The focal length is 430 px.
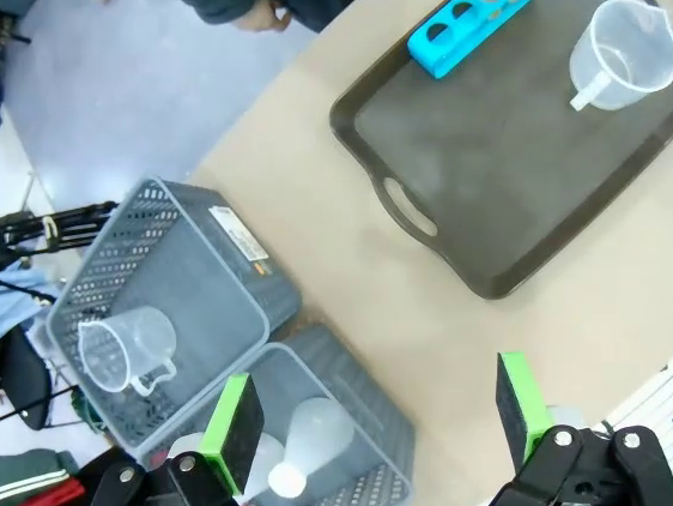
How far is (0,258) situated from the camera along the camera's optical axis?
88.1 centimetres

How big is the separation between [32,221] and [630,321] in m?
1.405

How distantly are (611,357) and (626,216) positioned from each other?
0.169 meters

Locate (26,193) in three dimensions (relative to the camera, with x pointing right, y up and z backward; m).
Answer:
(-1.653, 0.318, -1.898)

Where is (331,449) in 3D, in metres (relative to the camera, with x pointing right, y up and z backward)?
(-0.006, -0.235, -0.488)

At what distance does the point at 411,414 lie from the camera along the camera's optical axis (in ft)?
1.702

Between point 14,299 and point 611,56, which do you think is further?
point 14,299

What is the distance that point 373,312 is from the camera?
0.518 meters

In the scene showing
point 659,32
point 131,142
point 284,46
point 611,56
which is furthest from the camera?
point 131,142

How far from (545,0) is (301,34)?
116.1cm

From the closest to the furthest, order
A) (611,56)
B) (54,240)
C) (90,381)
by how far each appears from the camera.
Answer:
(611,56), (90,381), (54,240)

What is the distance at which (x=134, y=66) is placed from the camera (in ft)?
5.342

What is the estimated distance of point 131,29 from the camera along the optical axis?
1.625 metres

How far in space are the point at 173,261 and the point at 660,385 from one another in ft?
2.535

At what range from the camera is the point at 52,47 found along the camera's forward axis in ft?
5.879

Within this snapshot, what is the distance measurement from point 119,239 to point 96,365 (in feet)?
0.598

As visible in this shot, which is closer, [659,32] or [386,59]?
[659,32]

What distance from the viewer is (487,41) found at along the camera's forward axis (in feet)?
1.438

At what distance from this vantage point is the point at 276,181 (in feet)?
1.749

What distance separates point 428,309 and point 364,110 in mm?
244

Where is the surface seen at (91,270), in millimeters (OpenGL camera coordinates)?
(-315, -22, -499)

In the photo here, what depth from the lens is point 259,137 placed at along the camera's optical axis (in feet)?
1.747

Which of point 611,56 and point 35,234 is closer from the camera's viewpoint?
point 611,56
